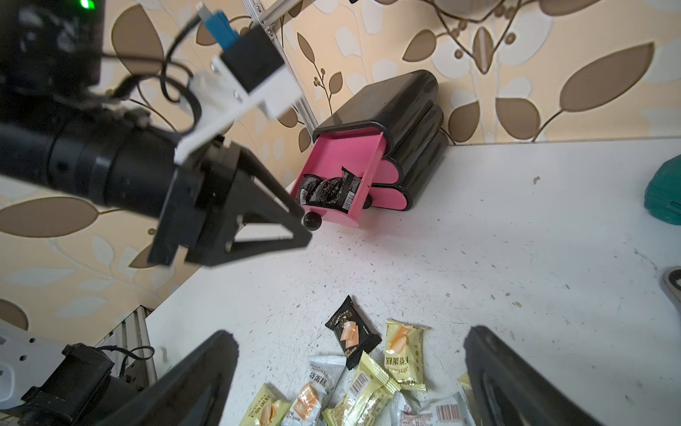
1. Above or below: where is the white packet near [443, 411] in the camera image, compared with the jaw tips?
below
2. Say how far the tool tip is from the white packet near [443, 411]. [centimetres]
roughly 20.8 centimetres
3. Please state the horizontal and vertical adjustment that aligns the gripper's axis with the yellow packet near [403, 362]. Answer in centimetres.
right 6.4 centimetres; down 17.6 centimetres
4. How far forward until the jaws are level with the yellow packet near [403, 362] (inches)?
roughly 4.2 inches
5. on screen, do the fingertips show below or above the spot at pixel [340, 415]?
above
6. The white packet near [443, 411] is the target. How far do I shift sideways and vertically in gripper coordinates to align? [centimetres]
right 9.3 centimetres; down 17.6 centimetres
